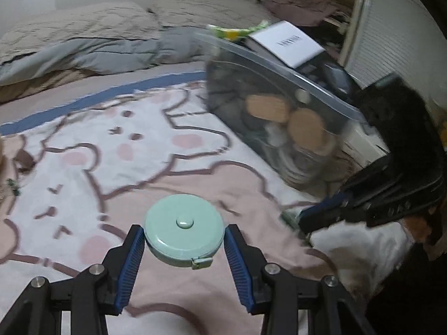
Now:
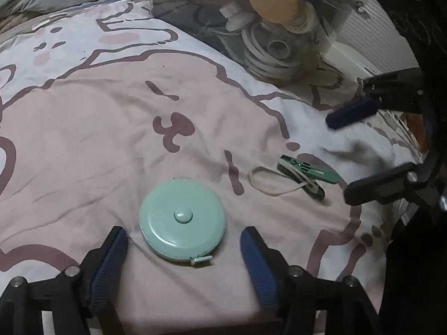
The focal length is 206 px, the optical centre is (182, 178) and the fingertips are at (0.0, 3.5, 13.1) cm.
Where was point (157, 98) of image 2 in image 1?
[226, 213]
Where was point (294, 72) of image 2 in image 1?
[313, 178]
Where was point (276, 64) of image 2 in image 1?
[301, 175]
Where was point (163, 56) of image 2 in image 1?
[225, 170]
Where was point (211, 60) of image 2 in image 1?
[257, 172]
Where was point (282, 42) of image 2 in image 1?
[308, 159]
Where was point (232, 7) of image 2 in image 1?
[274, 129]
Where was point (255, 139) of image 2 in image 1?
[281, 241]
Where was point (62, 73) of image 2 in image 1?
[150, 175]
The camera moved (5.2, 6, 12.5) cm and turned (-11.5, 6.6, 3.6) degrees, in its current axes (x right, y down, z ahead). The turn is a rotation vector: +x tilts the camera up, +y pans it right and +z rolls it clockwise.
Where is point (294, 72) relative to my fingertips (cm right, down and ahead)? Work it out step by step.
Match in image 1: (313, 178)
Lens distortion: too large to triangulate
Depth by eye ≈ 22.6 cm
Right of the camera ≈ 15.3 cm
Down from the camera ≈ -14.5 cm
From the fingertips = (right, down, depth) - fingertips = (15.3, -14.5, 22.6) - (0.0, 3.5, 13.1) = (15.3, -18.0, 9.5) cm
Would closing now pinch that exact spot? no
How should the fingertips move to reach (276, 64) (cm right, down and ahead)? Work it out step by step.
Match in image 1: (301, 175)
Lens distortion: too large to triangulate
Depth by eye ≈ 21.4 cm
Right of the camera ≈ 11.9 cm
Down from the camera ≈ -14.5 cm
From the fingertips = (right, down, depth) - fingertips = (11.9, -14.5, 21.4) - (0.0, 3.5, 13.1) = (11.9, -18.0, 8.3) cm
Would closing now pinch that exact spot? no
